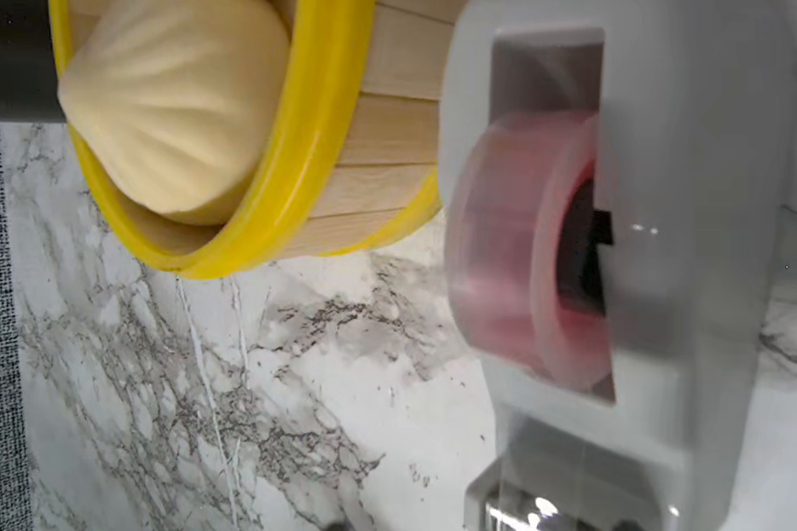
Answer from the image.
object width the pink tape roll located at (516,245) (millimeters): 24
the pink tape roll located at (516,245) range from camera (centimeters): 9
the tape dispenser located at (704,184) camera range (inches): 4
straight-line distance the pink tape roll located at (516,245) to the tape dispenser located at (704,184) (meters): 0.03
